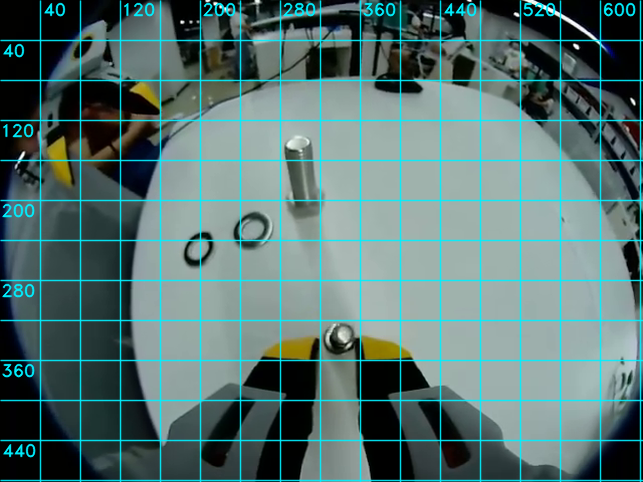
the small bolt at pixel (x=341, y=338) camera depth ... 0.124 m.
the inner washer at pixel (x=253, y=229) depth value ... 0.177 m.
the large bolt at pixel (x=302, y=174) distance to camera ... 0.146 m.
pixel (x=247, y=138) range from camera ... 0.250 m.
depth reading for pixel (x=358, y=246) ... 0.167 m.
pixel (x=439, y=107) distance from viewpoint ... 0.307 m.
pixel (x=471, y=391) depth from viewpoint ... 0.105 m.
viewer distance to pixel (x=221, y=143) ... 0.250 m.
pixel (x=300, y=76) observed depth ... 1.470 m.
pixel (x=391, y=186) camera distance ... 0.198 m.
